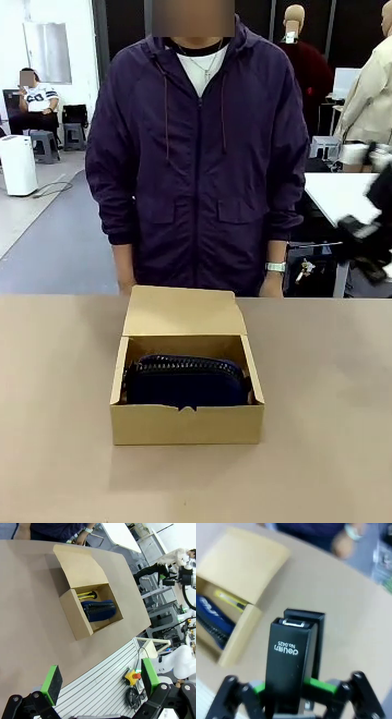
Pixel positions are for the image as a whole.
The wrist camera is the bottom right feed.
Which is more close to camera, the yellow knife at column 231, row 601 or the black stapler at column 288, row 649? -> black stapler
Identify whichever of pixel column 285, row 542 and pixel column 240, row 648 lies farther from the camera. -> pixel column 285, row 542
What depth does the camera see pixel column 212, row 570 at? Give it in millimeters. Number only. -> 368
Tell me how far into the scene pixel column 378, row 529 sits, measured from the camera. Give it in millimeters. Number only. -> 1358
